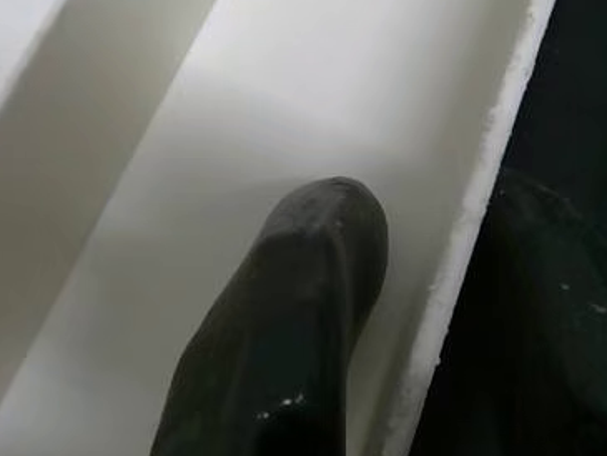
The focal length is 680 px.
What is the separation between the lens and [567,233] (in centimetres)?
6.9

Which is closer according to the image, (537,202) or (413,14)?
(537,202)

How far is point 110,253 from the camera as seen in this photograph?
4.95 inches

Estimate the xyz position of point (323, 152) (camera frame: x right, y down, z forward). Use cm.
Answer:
(0.4, -1.4, 12.9)

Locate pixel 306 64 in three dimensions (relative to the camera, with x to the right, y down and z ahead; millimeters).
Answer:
(1, -33, 133)

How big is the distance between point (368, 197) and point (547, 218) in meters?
0.037

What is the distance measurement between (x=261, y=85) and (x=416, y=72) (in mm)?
31

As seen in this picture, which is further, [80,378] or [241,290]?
[80,378]

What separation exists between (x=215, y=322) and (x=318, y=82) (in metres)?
0.075

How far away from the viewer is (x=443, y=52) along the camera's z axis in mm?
126

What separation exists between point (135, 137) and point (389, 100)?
0.049 m

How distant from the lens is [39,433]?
0.388 feet

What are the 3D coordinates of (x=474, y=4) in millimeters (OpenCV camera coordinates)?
(33, -44, 127)

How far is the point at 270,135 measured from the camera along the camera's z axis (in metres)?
0.131

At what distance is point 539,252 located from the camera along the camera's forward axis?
2.69 inches

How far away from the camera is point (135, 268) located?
0.408 ft

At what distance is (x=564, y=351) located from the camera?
59 millimetres

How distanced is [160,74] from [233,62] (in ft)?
0.048

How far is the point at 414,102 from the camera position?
0.412ft

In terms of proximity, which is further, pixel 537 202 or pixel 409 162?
pixel 409 162
